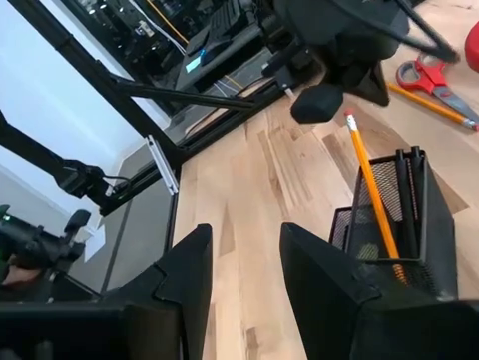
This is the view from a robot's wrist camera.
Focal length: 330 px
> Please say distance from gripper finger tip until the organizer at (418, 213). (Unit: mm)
201 millimetres
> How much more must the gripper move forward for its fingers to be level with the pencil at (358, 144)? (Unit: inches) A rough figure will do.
7 inches
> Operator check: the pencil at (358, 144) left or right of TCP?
right
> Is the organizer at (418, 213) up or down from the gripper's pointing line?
down
